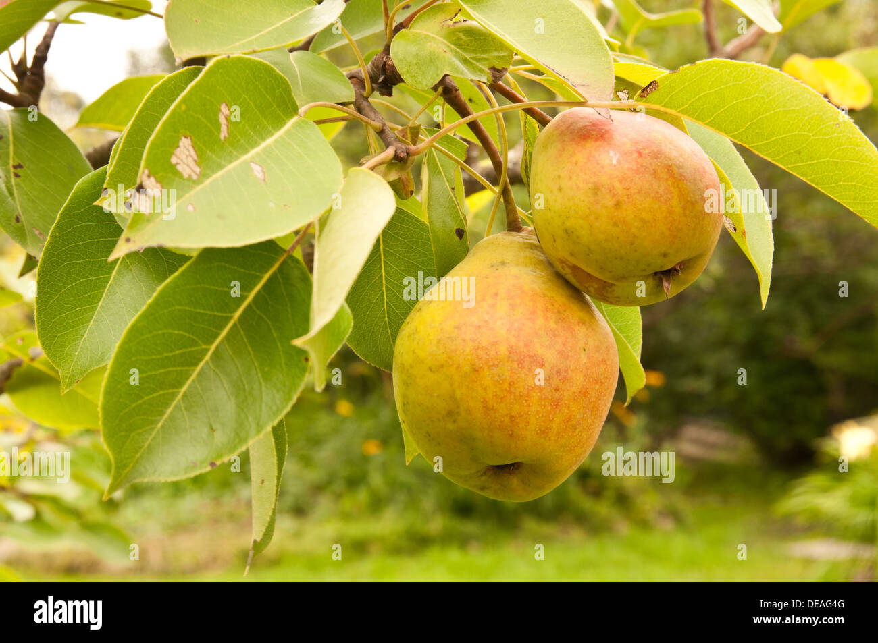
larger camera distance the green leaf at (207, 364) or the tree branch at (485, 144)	The tree branch.
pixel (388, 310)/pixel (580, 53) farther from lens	Pixel (388, 310).
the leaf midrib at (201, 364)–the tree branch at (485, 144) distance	12.8 centimetres.
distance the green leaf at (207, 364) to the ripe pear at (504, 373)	9.0 centimetres.
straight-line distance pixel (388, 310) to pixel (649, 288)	9.5 centimetres.
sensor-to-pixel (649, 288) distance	35.3 centimetres.
